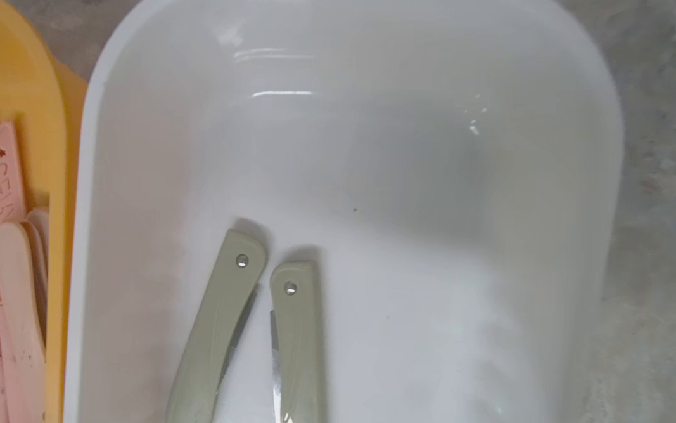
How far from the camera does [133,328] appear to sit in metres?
0.17

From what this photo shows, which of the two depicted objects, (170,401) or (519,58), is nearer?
(519,58)

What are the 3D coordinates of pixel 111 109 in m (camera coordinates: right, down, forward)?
(-0.078, -0.032, 0.144)

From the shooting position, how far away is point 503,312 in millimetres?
192

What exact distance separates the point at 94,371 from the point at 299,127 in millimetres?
128

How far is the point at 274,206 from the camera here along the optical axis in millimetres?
201

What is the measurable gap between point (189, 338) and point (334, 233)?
3.26 inches

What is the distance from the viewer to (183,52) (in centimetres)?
16.1

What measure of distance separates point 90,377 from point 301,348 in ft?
0.29

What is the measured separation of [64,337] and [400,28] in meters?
0.16

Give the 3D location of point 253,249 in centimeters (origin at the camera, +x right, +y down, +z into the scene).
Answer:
(-4.1, 1.7, 19.7)

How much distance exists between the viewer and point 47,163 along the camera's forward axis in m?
0.20

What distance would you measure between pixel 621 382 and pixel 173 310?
0.665ft

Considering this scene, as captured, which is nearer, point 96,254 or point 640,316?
point 96,254

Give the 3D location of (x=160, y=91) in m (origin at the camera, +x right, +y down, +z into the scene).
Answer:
(-0.070, -0.042, 0.165)

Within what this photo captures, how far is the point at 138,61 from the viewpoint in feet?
0.48

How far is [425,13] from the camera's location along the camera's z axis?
0.488ft

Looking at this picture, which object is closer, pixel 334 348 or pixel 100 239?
pixel 100 239

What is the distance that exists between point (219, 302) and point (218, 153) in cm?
6.6

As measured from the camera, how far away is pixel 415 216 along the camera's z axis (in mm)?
195

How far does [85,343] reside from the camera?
14.0 centimetres
